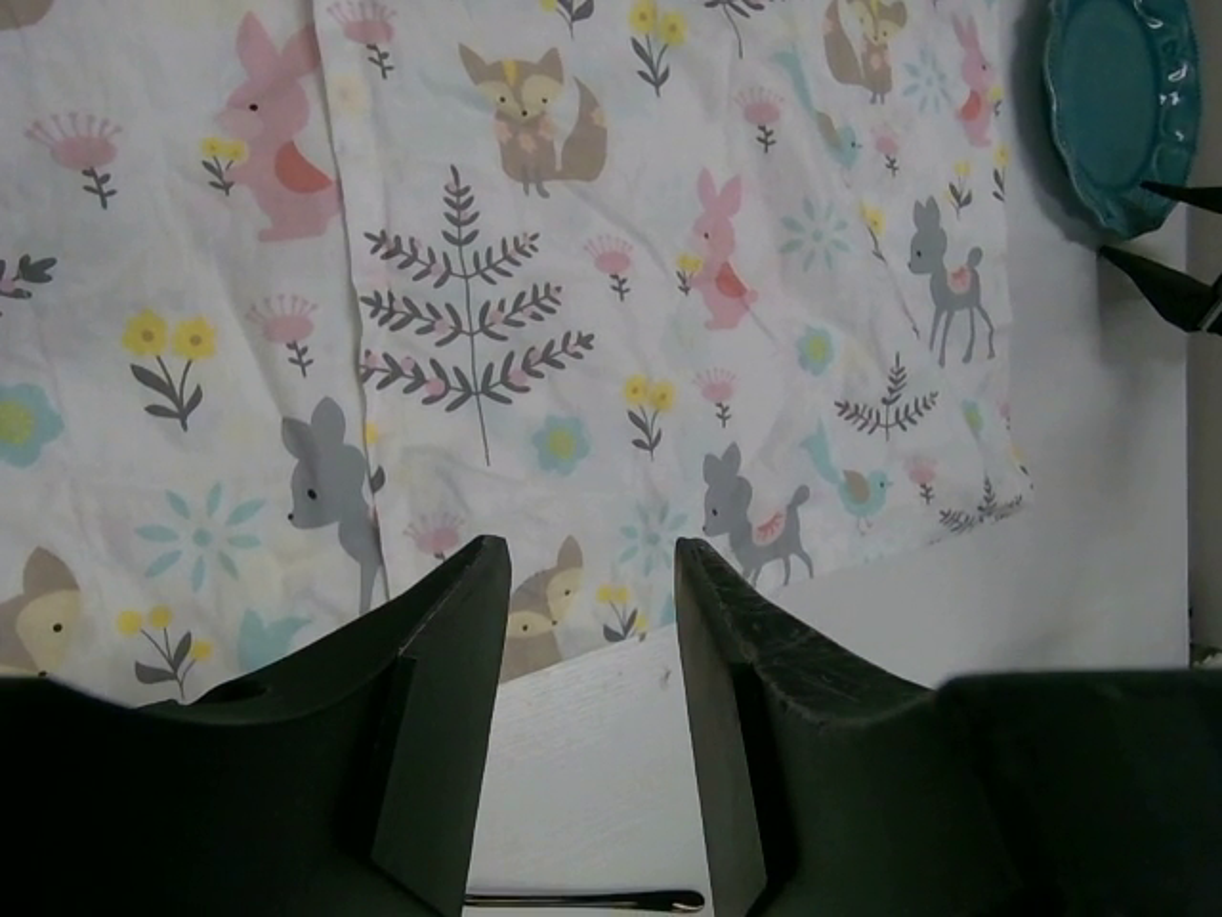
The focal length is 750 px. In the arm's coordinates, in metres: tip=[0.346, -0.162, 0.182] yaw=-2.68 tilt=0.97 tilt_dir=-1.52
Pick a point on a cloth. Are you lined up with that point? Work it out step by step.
Cloth: pixel (592, 281)
Where the gripper would land if it went straight down: (387, 501)
Error right in the picture: about 0.091 m
Error up in the picture: about 0.095 m
Picture right, in the arm's axes = (cos(yaw), sin(yaw)) = (cos(-2.68), sin(-2.68)) = (-0.895, -0.445)
Picture up, in the arm's axes = (-sin(yaw), cos(yaw)) = (0.445, -0.895)
Move = error right * picture right + error up * picture up = 0.091 * (-0.895, -0.445) + 0.095 * (0.445, -0.895) = (-0.039, -0.126) m
Goal = tip + move = (0.346, -0.162) + (-0.039, -0.126) = (0.307, -0.288) m
Length of the move = sqrt((-0.039)^2 + (-0.126)^2) = 0.132 m
Lined up (within 0.02 m)? 0.132 >= 0.02, so no
